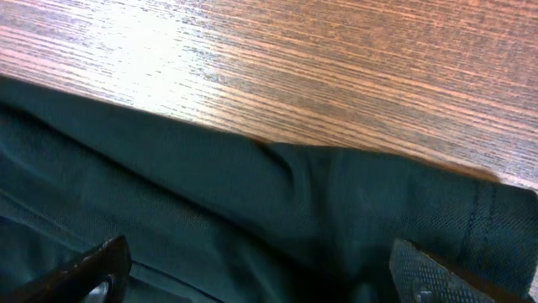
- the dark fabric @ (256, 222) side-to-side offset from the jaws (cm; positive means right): -0.5
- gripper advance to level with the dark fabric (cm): 4.0
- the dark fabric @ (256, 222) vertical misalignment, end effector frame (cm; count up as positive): -2.1
